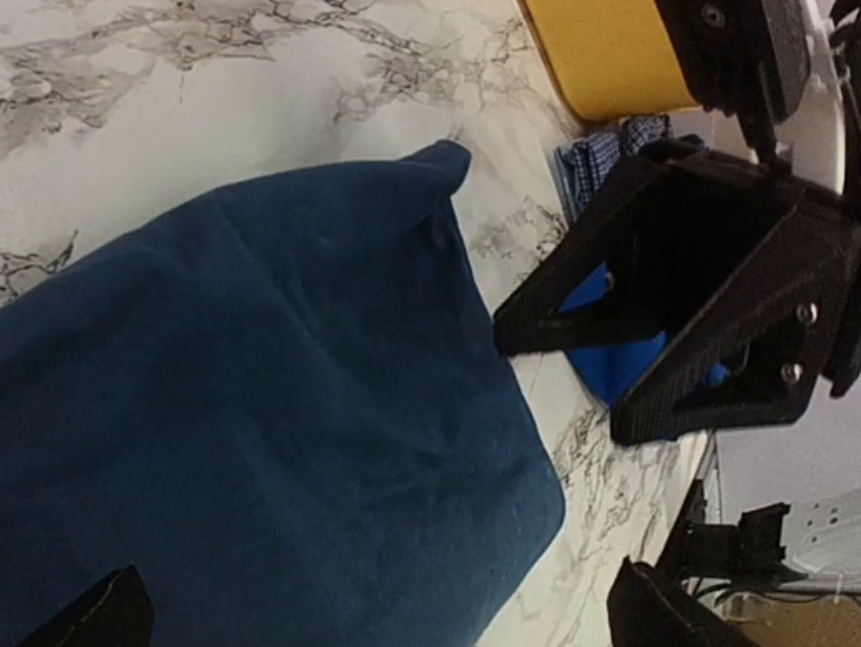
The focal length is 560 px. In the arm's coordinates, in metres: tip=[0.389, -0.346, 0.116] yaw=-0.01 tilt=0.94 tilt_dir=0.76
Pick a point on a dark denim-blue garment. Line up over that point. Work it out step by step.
Dark denim-blue garment: pixel (258, 404)
Going straight down, the gripper lands at: (184, 532)
Error right in the image ≈ 0.026 m
Error up in the image ≈ 0.039 m
Image right, in the arm's axes = (cos(yaw), sin(yaw)) = (cos(-0.01), sin(-0.01)) = (1.000, -0.010)
Image up, in the arm's axes = (-sin(yaw), cos(yaw)) = (0.010, 1.000)
Move = error right × image right + error up × image up = 0.026 × (1.000, -0.010) + 0.039 × (0.010, 1.000) = (0.026, 0.039) m
Target = tip + move = (0.389, -0.346) + (0.026, 0.039) = (0.415, -0.307) m
Length of the move = √(0.026² + 0.039²) = 0.047 m
Already lined up (within 0.02 m)? 0.047 ≥ 0.02, so no
